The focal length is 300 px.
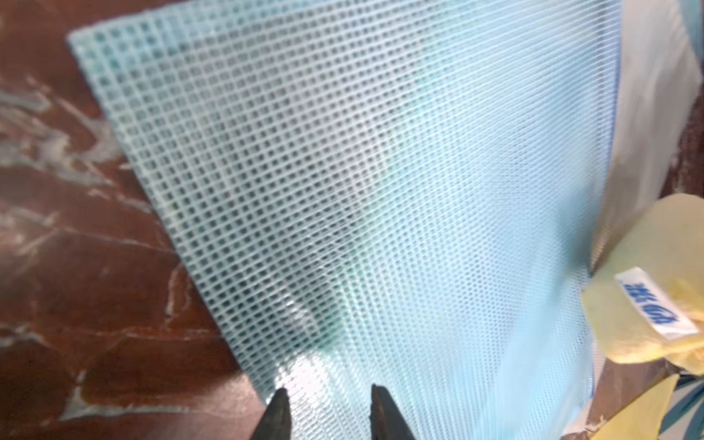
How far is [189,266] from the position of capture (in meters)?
0.083

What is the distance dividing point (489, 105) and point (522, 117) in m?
0.026

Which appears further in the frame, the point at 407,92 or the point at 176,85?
the point at 407,92

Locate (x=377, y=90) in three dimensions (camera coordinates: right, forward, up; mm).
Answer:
(8, 102, 40)

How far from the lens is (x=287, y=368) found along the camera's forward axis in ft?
0.343

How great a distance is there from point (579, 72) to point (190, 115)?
0.643 ft

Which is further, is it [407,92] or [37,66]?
[407,92]

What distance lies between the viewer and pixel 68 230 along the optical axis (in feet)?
0.220

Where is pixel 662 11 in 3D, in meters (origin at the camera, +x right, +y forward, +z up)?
(0.230, 0.245, 0.145)

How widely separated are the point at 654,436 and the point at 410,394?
677 millimetres

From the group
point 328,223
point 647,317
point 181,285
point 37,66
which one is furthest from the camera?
point 647,317

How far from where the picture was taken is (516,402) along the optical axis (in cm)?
19.5

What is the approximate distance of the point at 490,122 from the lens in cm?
13.1

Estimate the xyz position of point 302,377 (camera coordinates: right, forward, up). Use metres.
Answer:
(-0.019, 0.108, -0.056)

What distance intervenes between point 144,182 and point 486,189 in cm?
13.1

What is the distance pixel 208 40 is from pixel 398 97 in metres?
0.061

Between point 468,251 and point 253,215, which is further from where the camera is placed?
point 468,251

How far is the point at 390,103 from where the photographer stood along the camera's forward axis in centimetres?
10.4

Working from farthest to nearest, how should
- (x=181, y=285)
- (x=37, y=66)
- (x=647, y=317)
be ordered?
(x=647, y=317)
(x=181, y=285)
(x=37, y=66)

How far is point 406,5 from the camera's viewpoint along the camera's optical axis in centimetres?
10.1

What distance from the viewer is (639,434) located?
0.469 metres

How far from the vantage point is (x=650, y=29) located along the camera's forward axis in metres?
0.236

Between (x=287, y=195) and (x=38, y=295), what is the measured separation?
6.7cm
